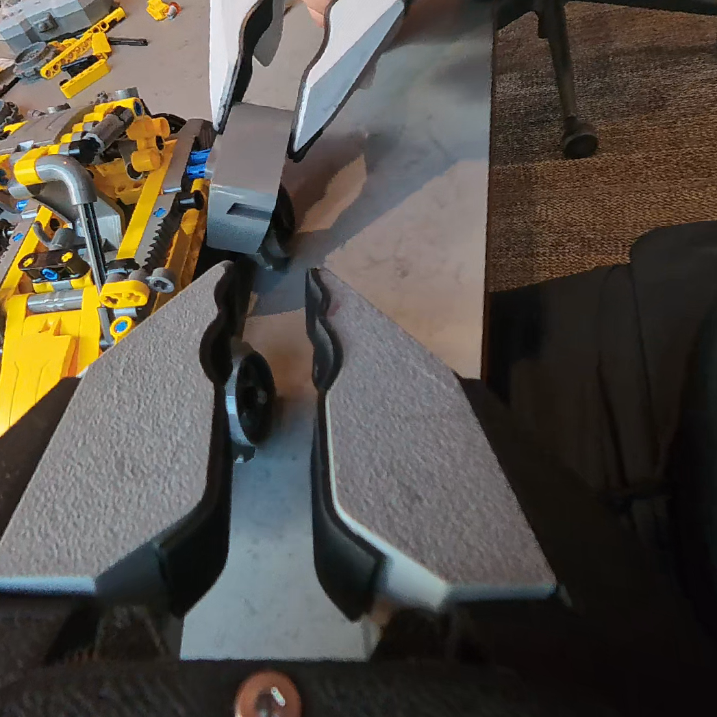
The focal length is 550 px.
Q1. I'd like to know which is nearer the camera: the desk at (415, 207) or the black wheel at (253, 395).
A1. The black wheel is the nearer one.

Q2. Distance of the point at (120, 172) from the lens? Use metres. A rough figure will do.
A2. 0.21 metres.

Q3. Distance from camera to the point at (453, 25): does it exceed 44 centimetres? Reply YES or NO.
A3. NO

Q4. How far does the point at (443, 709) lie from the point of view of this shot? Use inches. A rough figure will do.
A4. About 2 inches.

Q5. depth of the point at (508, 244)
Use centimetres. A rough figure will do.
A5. 107 centimetres or so.

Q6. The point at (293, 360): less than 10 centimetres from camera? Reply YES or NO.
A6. NO

